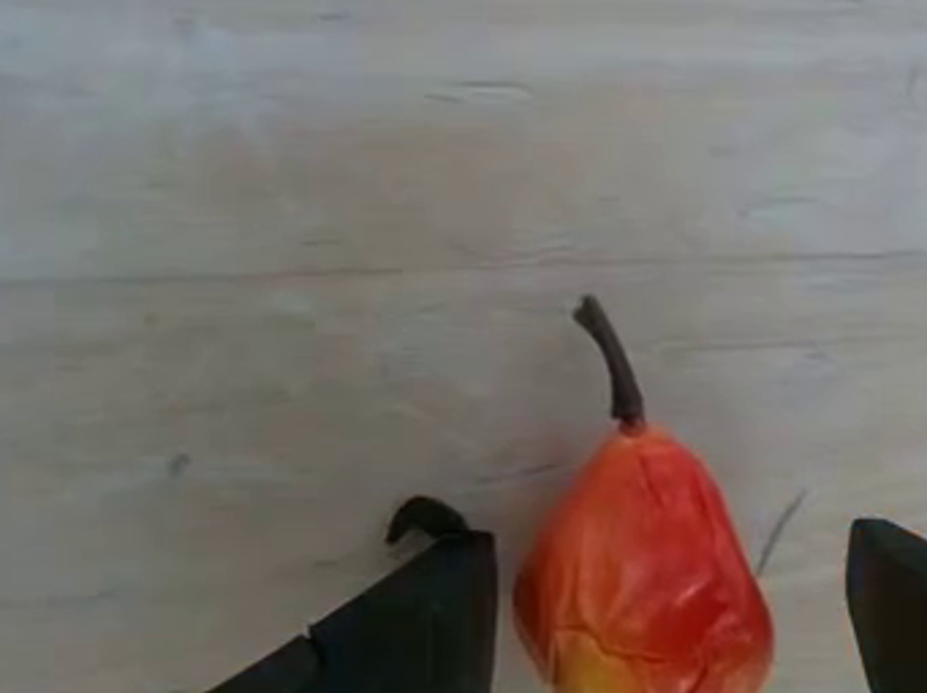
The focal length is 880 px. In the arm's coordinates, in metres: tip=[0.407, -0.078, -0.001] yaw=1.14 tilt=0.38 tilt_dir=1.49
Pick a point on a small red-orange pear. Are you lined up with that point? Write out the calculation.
Small red-orange pear: at (645, 591)
Spot straight below the gripper: (664, 550)
Offset right in the image ≈ -0.009 m
Offset up in the image ≈ 0.003 m
Image right, in the arm's axes = (cos(yaw), sin(yaw)) = (cos(1.14), sin(1.14)) = (0.418, 0.909)
Image up, in the arm's axes = (-sin(yaw), cos(yaw)) = (-0.909, 0.418)
Move = offset right × image right + offset up × image up = -0.009 × (0.418, 0.909) + 0.003 × (-0.909, 0.418) = (-0.006, -0.007) m
Target = tip + move = (0.407, -0.078) + (-0.006, -0.007) = (0.401, -0.085) m
Length of the move = √((-0.006)² + (-0.007)²) = 0.009 m
Lined up (within 0.02 m)? 0.009 < 0.02, so yes
